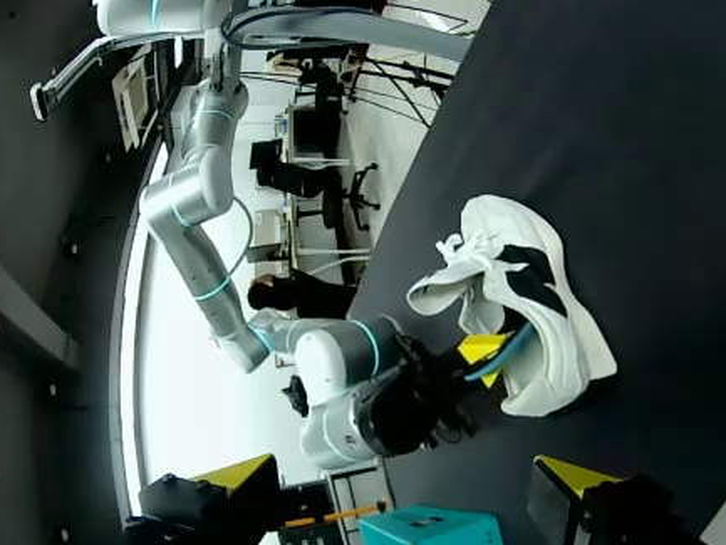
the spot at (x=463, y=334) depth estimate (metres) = 0.555
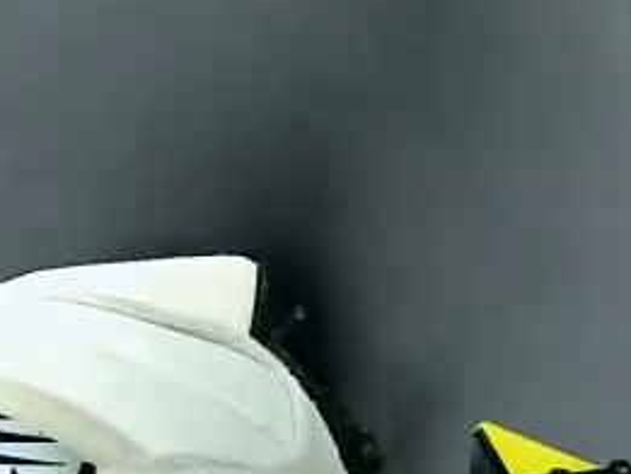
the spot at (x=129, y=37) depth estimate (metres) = 0.139
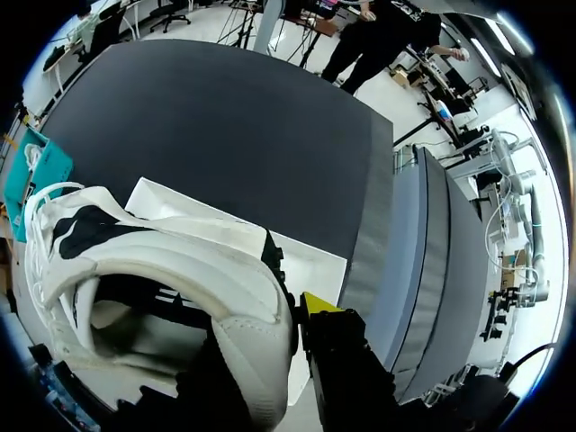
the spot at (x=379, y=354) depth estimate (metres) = 0.563
